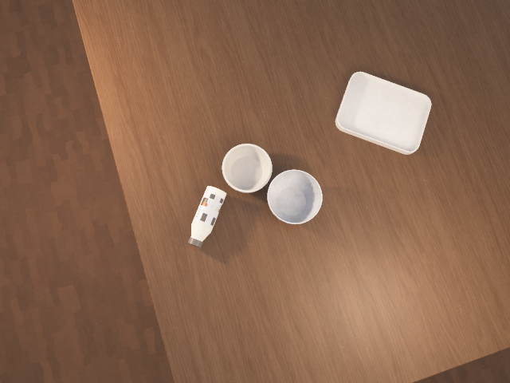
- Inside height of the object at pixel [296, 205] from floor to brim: 6 cm
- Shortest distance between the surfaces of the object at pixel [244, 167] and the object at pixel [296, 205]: 1 cm
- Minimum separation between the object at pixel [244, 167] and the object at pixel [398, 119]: 19 cm
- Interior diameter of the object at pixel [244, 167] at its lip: 10 cm
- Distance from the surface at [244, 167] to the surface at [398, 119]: 38 cm
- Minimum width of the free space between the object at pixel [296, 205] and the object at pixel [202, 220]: 9 cm
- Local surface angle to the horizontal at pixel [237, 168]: 0 degrees
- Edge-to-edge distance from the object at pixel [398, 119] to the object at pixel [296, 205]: 15 cm
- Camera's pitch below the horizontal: 78 degrees
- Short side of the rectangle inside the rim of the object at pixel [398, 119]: 15 cm
